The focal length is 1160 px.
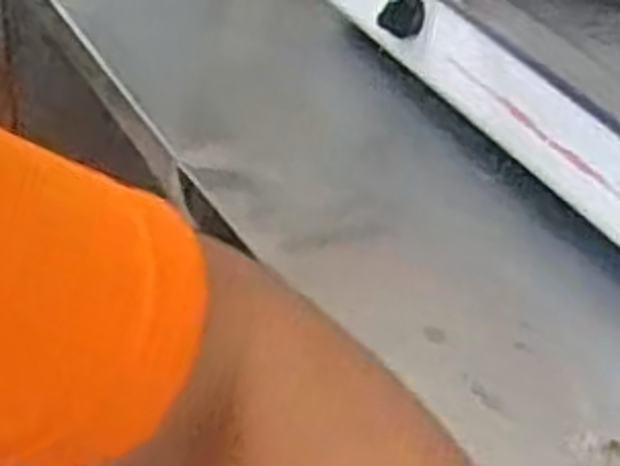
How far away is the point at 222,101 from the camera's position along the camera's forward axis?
117.9 centimetres

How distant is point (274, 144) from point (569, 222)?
32.0cm

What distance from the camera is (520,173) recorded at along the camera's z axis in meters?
1.000

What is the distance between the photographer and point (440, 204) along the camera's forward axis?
3.442ft

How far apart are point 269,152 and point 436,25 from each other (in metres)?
0.214

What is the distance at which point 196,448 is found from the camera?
38.8cm

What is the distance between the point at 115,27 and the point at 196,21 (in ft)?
0.283

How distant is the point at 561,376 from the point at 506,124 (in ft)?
0.768

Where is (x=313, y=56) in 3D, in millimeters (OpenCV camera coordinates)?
(3, -179, 1174)

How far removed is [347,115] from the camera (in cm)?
113.1

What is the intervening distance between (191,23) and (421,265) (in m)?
0.387

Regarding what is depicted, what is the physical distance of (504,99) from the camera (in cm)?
99.7

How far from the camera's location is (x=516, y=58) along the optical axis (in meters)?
0.977

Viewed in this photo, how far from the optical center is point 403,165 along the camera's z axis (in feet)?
3.553

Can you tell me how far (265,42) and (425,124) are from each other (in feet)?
0.716

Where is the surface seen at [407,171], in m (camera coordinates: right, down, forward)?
(0.090, -0.057, 1.079)

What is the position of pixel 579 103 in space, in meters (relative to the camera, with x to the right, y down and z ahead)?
(0.217, -0.104, 0.939)

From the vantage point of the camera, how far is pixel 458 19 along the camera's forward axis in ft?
3.360
